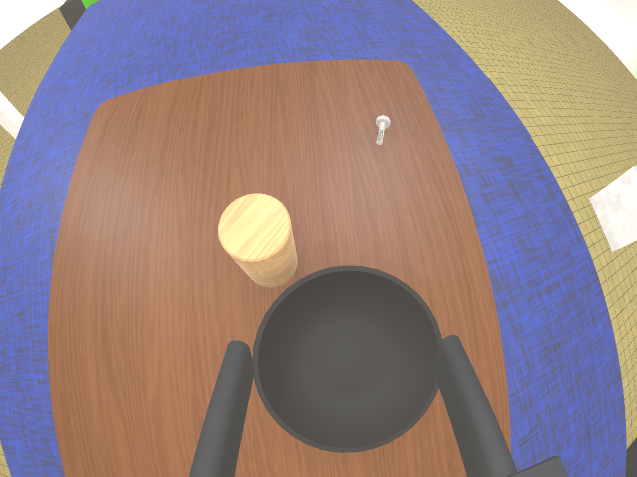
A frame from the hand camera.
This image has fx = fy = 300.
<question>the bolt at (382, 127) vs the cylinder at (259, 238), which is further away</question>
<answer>the bolt</answer>
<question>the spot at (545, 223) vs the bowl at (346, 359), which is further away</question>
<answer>the spot at (545, 223)</answer>
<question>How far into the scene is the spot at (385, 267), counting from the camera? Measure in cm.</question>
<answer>~19.2 cm</answer>
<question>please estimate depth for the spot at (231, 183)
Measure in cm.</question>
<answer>~21.2 cm</answer>
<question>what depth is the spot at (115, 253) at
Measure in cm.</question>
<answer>~19.1 cm</answer>
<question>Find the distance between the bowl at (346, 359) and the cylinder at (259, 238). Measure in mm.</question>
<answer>~92 mm</answer>
